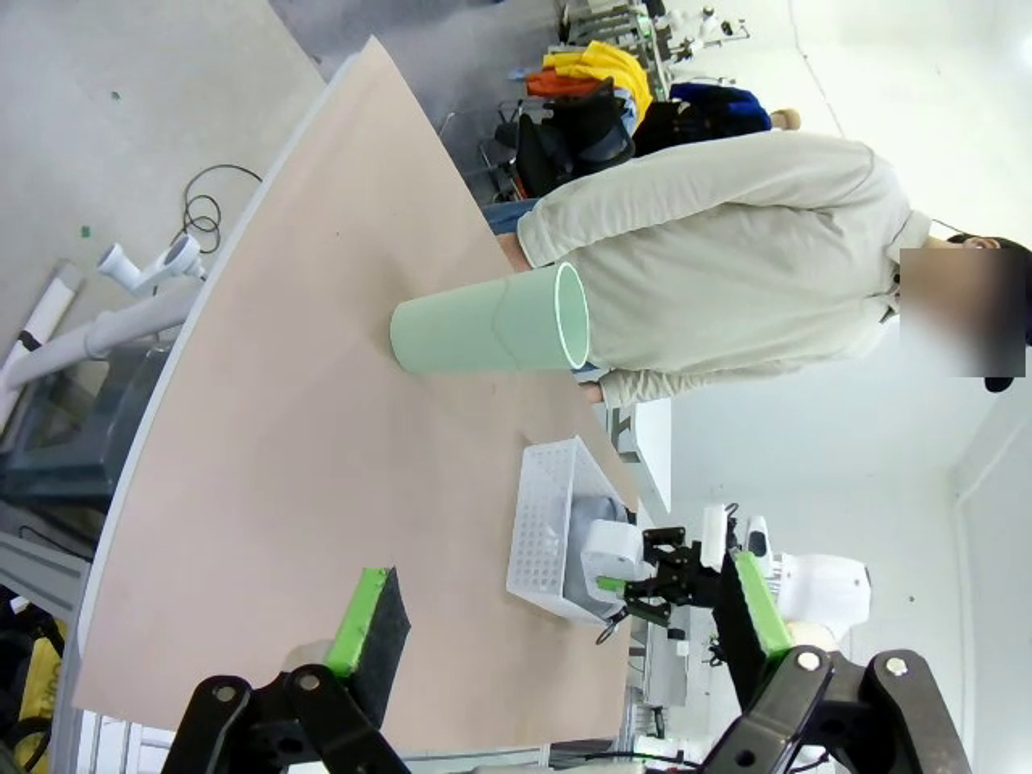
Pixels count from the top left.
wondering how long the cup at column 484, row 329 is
Approx. 6.9 inches
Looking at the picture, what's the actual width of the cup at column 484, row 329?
Approx. 2.8 inches
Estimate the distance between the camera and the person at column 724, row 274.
Approx. 32.9 inches
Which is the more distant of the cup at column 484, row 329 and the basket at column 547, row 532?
The basket
